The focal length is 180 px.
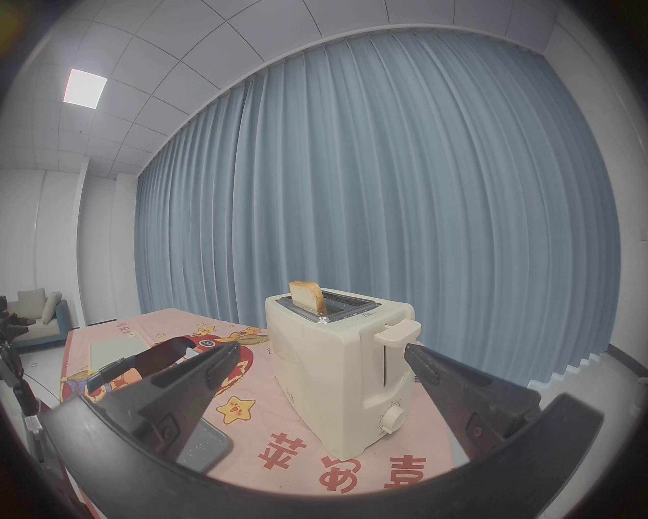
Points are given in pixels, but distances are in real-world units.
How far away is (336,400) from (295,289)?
150mm

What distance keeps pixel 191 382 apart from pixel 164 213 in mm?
2606

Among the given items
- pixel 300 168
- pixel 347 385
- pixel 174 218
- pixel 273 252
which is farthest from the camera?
pixel 174 218

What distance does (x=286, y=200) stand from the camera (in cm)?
105.5

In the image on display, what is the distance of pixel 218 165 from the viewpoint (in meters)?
1.282

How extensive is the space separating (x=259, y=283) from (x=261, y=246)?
25.1 cm

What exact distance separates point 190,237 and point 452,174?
2.078 m

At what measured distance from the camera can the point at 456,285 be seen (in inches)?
30.07

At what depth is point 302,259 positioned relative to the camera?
1.035 metres

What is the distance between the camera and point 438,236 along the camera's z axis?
79.6 cm

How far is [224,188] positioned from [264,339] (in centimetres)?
128.1

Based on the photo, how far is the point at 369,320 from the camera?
15.8 cm

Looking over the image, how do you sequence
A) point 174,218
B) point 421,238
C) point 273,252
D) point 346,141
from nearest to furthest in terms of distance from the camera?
point 421,238 → point 346,141 → point 273,252 → point 174,218

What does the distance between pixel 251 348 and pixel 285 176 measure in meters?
1.001

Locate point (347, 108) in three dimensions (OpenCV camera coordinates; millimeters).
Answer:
(156, -988, 927)

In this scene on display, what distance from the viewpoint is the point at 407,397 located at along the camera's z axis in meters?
0.168

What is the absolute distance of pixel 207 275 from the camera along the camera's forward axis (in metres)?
1.349

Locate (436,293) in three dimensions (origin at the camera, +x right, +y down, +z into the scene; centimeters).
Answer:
(58.1, 17.6, 80.2)

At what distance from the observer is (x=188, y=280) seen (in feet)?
4.871

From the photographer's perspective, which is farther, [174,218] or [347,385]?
[174,218]

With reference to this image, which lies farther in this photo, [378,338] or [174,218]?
[174,218]

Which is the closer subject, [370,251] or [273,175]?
[370,251]

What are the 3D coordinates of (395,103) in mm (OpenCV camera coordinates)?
(445, -956, 811)
